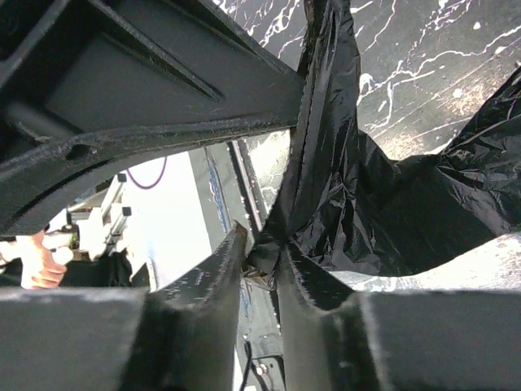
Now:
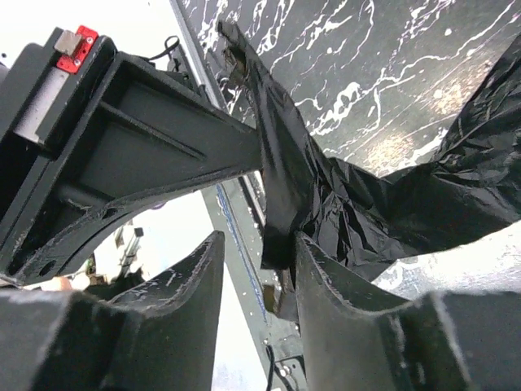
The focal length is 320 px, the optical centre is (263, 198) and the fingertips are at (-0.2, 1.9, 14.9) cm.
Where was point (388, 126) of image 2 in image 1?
[399, 124]
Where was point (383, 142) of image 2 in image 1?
[392, 141]
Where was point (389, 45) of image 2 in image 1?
[410, 36]
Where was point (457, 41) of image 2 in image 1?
[485, 37]
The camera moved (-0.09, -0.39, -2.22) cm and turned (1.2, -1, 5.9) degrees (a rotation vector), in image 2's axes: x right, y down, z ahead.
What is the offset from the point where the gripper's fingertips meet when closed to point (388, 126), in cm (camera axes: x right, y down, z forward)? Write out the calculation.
In image 1: (399, 124)
Lens distortion: small
With the camera's turn undone = (399, 124) rotated by (-1.2, 1, -5.9) degrees = (397, 117)
Shift in x = 397 - 388 = 9 px, too small to triangulate
Depth by eye ≈ 30.8 cm
Right of the camera = (x - centre x) * depth / focal length = (388 - 263) * 30.8 / 320 = 12.0 cm
Down from the camera = (y - centre y) * depth / focal length = (126 - 198) * 30.8 / 320 = -6.9 cm
Offset = (right, down, depth) - fingertips = (12.0, -6.9, 30.8) - (-0.2, 1.9, 14.9) = (12.2, -8.8, 15.9) cm
Is that point where the fingertips would close? no
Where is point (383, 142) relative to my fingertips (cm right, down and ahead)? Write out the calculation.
In image 1: (392, 141)
Lens distortion: small
With the camera's turn undone = (392, 141) rotated by (-1.2, 1, -5.9) degrees = (392, 134)
Shift in x = 392 - 383 = 9 px, too small to triangulate
Depth by eye ≈ 31.4 cm
Right of the camera = (x - centre x) * depth / focal length = (383 - 263) * 31.4 / 320 = 11.8 cm
Down from the camera = (y - centre y) * depth / focal length = (142 - 198) * 31.4 / 320 = -5.5 cm
Offset = (right, down, depth) - fingertips = (11.8, -5.5, 31.4) - (-0.2, 1.9, 14.9) = (12.0, -7.4, 16.5) cm
Is that point where the fingertips would close? no
